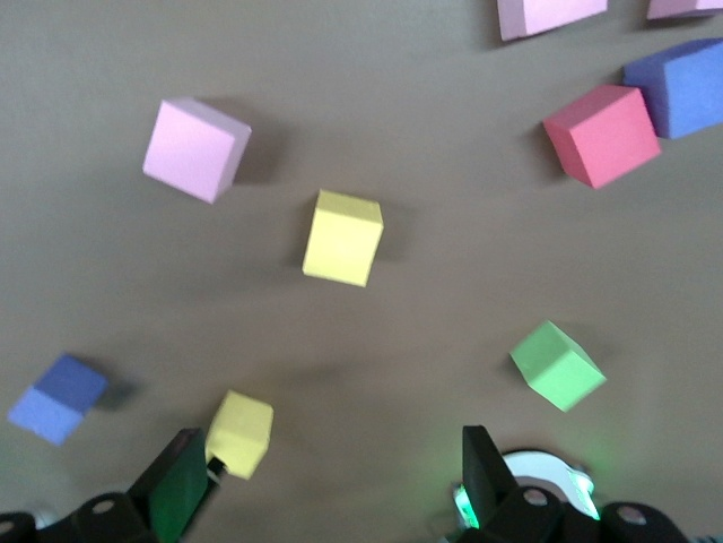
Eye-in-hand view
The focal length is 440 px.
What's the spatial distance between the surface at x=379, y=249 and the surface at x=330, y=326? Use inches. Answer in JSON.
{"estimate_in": 4.2}

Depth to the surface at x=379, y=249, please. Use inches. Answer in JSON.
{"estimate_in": 18.0}

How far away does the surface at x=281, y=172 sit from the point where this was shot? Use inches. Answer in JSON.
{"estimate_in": 16.5}

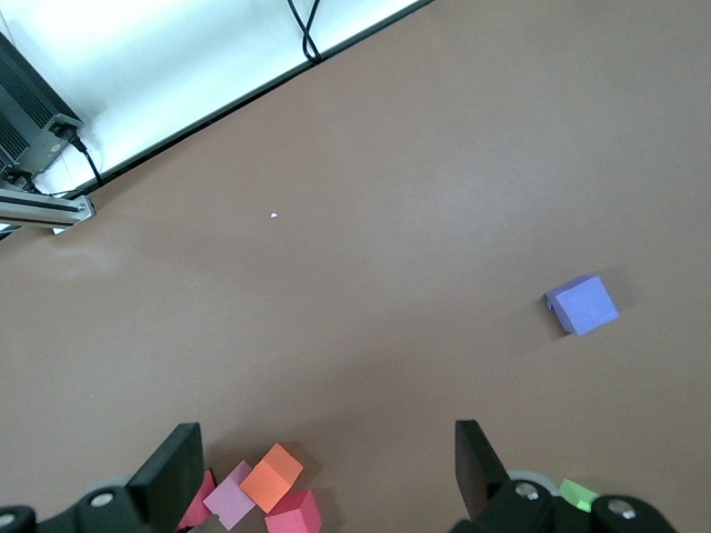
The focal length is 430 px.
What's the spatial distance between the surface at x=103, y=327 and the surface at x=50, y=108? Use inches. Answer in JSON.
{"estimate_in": 14.8}

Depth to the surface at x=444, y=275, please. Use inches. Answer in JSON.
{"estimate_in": 25.6}

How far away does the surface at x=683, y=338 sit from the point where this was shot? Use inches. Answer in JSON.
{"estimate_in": 23.6}

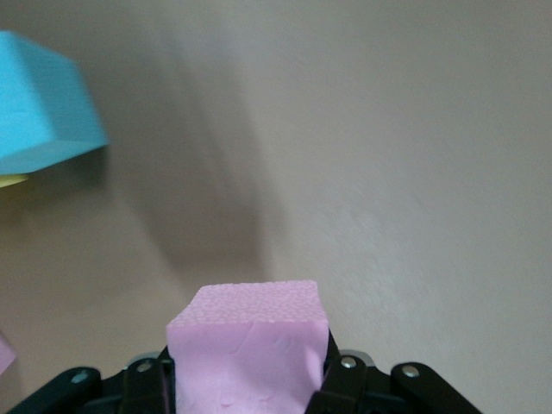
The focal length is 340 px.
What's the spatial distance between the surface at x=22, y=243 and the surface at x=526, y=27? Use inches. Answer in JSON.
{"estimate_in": 15.2}

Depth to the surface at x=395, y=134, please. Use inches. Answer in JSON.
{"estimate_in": 9.2}

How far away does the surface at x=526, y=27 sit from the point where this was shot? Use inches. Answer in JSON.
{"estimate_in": 8.9}

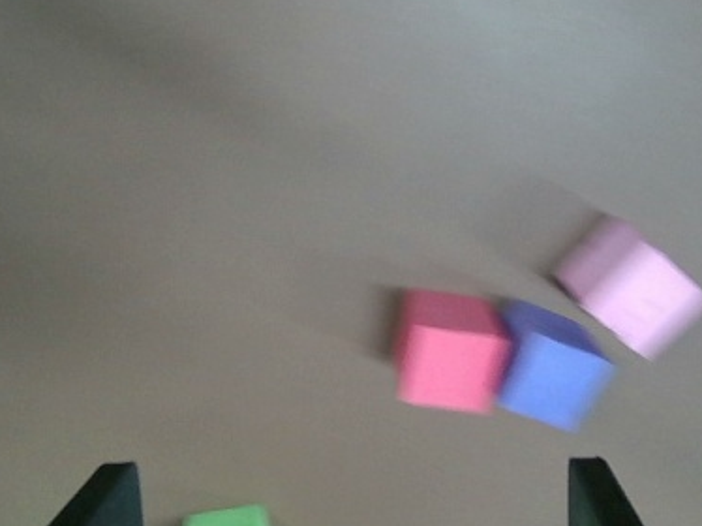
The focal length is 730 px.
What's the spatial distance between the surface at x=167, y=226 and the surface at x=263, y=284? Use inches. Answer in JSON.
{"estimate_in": 3.1}

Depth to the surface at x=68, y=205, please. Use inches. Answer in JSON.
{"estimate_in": 19.6}

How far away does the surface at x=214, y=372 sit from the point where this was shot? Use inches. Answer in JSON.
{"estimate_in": 21.9}

